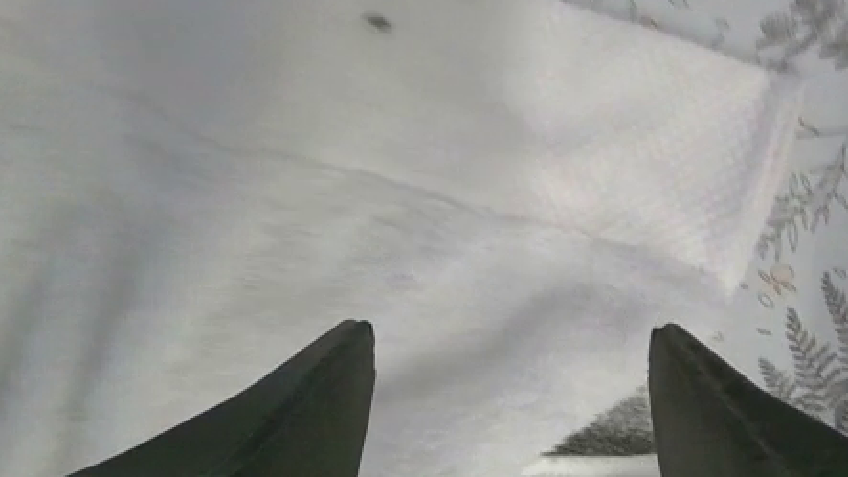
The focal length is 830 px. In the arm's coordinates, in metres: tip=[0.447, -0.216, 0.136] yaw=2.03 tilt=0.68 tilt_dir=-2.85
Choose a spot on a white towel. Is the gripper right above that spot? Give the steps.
White towel: pixel (134, 127)
Where the gripper would land: (464, 209)
Gap right in the picture ≈ -0.104 m
Gap up in the picture ≈ 0.029 m
Picture right, in the arm's axes = (cos(yaw), sin(yaw)) = (cos(2.03), sin(2.03)) = (-0.443, 0.896)
Picture up, in the arm's axes = (-sin(yaw), cos(yaw)) = (-0.896, -0.443)
Move = gap right × picture right + gap up × picture up = -0.104 × (-0.443, 0.896) + 0.029 × (-0.896, -0.443) = (0.020, -0.106) m
New position = tip + move = (0.447, -0.216) + (0.020, -0.106) = (0.467, -0.322) m
Distance to move = √(0.020² + (-0.106)²) = 0.108 m
Lined up (within 0.02 m)? 0.108 ≥ 0.02, so no
